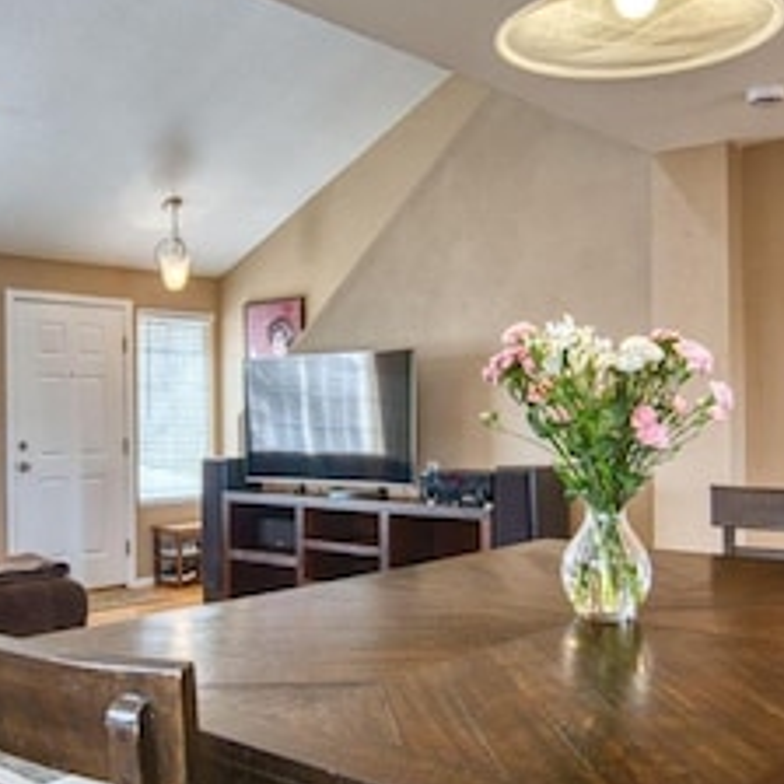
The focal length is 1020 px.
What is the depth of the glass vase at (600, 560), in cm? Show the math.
Edges: (607, 512), (607, 624)
Physical size ~ 18.8 cm
Apparent size = 624 - 512 = 112 px
Depth = focal length * physical size / apparent size = 1020 * 18.8 / 112 = 171.2 cm
